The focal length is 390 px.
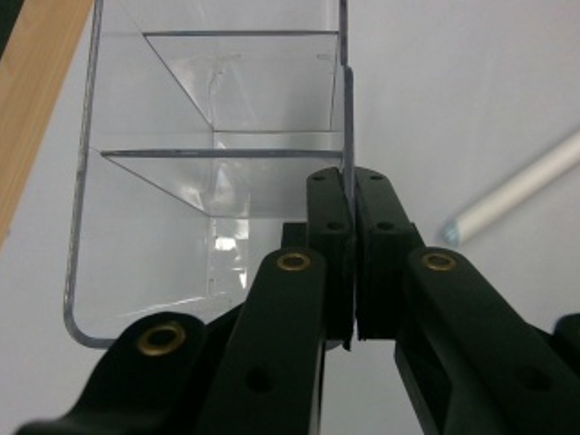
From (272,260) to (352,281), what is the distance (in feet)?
0.06

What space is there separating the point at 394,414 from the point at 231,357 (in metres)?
0.18

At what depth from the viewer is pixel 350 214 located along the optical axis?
0.314 feet

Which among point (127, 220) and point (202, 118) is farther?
point (202, 118)

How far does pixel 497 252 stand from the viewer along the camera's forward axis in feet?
0.65

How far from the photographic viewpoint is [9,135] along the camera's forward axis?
1.088 ft

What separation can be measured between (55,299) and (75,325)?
193 mm

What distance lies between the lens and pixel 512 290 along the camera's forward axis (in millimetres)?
192

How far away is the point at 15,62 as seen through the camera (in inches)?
13.54

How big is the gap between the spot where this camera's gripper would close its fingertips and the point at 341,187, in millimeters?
7

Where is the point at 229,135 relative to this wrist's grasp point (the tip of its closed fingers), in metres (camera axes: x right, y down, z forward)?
(-0.046, -0.042, 0.120)

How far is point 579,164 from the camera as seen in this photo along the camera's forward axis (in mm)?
192

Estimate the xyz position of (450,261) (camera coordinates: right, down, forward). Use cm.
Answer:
(3.2, 0.9, 7.5)

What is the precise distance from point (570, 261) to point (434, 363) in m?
0.16

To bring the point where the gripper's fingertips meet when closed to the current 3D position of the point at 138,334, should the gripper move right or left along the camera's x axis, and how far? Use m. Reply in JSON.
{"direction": "left", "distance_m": 0.036}

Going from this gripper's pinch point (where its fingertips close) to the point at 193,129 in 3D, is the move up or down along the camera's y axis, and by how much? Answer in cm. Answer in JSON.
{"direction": "up", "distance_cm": 4.0}

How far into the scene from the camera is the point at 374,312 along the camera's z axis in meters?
0.08

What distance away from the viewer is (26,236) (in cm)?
28.8

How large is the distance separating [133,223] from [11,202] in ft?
0.78

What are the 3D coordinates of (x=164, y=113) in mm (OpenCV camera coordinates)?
(-54, -45, 174)

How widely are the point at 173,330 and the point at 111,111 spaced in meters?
0.09

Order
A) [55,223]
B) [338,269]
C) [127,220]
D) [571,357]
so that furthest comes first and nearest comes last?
[55,223]
[127,220]
[338,269]
[571,357]

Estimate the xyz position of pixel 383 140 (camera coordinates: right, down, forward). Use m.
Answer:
(0.054, -0.044, 0.224)

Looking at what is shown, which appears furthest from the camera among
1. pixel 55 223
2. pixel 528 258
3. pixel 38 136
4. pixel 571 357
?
pixel 38 136

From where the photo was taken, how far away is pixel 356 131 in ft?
0.75

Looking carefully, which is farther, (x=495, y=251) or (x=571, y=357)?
(x=495, y=251)

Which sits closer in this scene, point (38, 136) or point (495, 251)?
point (495, 251)
